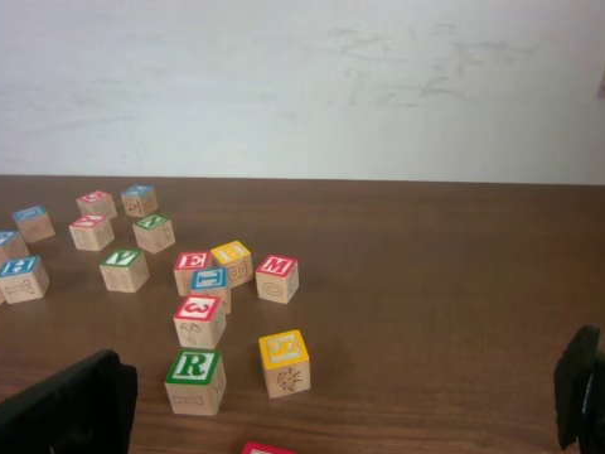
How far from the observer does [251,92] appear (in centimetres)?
57.7

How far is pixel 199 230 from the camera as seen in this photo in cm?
50.8

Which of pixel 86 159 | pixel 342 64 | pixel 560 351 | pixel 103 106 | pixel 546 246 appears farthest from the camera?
pixel 86 159

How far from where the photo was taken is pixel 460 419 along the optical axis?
0.878 ft

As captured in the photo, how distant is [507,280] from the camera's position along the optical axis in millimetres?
393

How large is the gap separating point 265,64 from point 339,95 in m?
0.109

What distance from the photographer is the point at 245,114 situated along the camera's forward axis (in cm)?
59.4

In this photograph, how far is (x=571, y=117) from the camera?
0.536 m

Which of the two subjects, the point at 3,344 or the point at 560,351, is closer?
the point at 560,351

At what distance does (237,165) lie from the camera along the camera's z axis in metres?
0.637

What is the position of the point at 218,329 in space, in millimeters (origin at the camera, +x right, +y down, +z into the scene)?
(-68, 84, 339)

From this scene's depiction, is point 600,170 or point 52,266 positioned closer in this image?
point 52,266

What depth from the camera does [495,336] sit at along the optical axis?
33.0 cm

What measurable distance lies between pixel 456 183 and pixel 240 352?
0.424 metres

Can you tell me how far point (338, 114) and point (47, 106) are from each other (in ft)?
1.426

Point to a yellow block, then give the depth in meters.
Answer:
[286, 361], 0.280 meters

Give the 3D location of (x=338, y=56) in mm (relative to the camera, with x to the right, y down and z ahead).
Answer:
(48, -226, 538)

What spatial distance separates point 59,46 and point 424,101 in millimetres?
509
